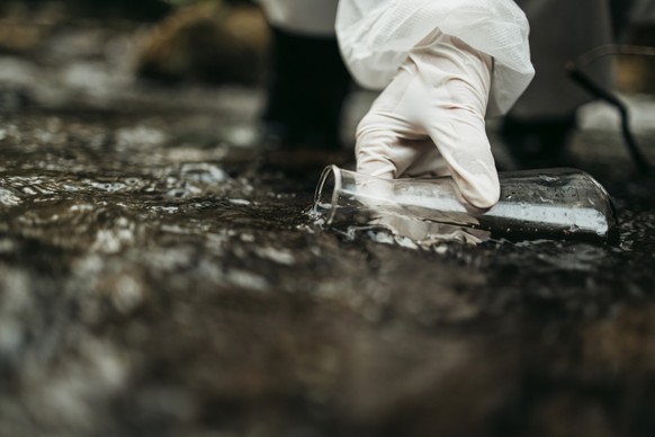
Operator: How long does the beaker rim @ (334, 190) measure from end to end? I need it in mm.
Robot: 36
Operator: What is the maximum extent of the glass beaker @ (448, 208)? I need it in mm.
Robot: 185
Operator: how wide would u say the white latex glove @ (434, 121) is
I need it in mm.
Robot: 90
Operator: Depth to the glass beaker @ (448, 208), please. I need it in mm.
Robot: 579
